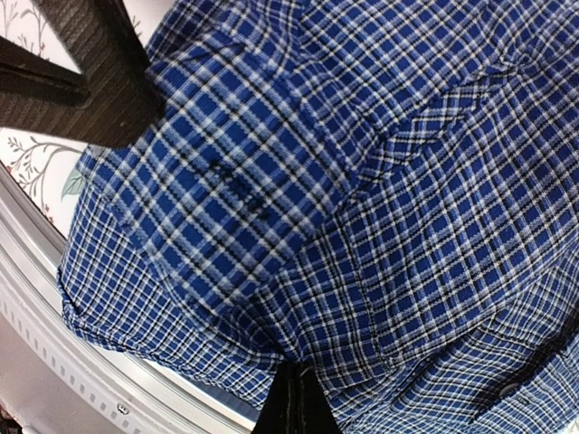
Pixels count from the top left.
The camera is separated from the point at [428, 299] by 8.0 cm.
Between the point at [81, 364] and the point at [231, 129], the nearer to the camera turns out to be the point at [231, 129].
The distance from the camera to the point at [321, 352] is 9.0 cm.
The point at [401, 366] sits 8.6 cm from the camera.
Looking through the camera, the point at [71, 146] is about 12.0 cm away.
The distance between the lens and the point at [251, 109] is 6.4 cm.
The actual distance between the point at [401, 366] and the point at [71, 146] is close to 16.6 cm.
